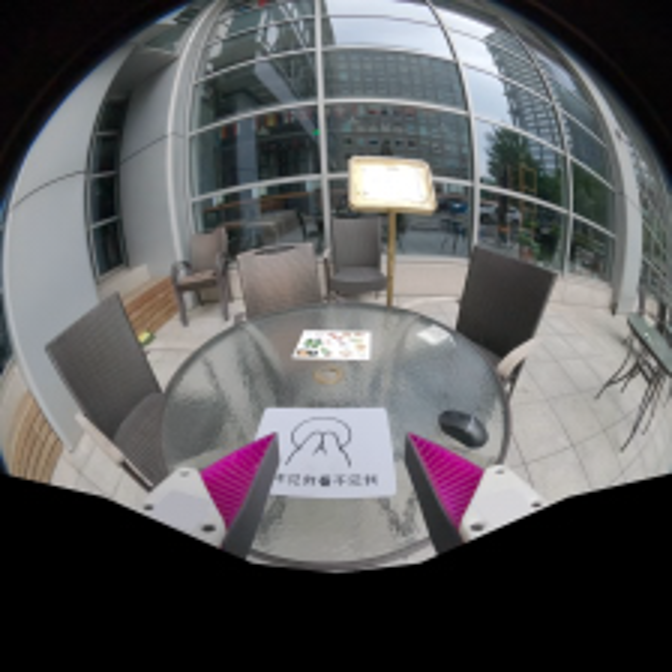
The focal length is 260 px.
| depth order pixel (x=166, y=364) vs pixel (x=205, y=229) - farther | pixel (x=205, y=229) |
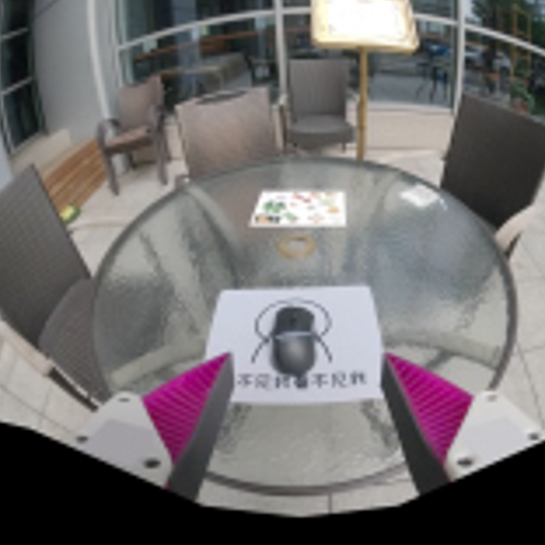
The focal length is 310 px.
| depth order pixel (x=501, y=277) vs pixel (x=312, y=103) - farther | pixel (x=312, y=103) |
